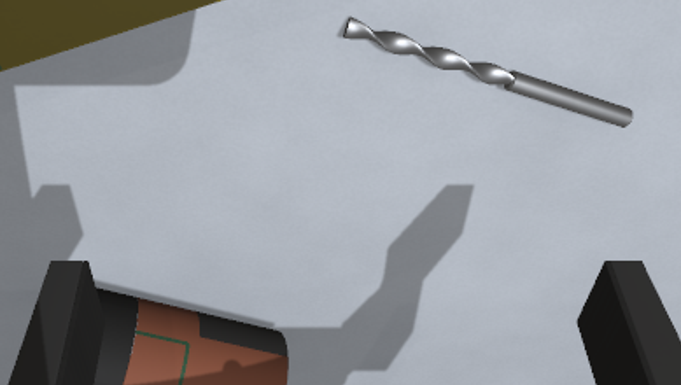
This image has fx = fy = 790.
How far is the battery at pixel (188, 377) from me, looking through this camera? Answer in inches. Answer in JSON.
Answer:
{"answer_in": 7.2}
How far is the point at (606, 244) from me, looking through this camera? Answer in inches. Answer in JSON.
Answer:
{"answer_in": 7.7}
How far is the point at (365, 181) from me, looking through this camera? Answer in inches. Answer in JSON.
Answer:
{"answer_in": 6.9}
How far is the point at (186, 72) from me, looking through this camera? Answer in inches. Answer in JSON.
Answer:
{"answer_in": 5.9}
How far is the point at (65, 182) from me, looking through this camera? Answer in inches. Answer in JSON.
Answer:
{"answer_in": 6.7}
How far is the point at (223, 28) from me, looking through this camera? Answer in inches. Answer in JSON.
Answer:
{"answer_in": 5.7}
Tell me the distance from the viewpoint to the point at (310, 336). Answer in inches. Answer in JSON.
Answer:
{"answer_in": 8.6}
